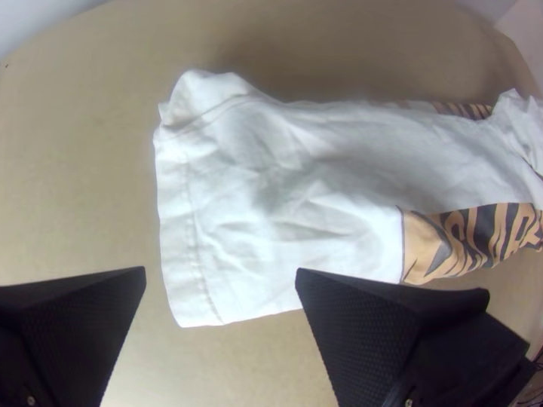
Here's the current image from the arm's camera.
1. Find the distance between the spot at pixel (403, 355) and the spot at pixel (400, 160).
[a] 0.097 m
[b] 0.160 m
b
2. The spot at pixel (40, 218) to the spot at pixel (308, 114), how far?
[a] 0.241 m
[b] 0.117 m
a
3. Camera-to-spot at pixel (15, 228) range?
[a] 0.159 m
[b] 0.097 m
a
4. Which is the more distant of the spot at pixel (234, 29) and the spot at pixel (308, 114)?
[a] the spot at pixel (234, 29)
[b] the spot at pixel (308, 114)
a
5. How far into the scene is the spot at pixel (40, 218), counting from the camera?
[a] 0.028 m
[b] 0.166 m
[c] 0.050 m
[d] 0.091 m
b
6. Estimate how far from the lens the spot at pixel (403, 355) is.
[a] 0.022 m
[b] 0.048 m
b
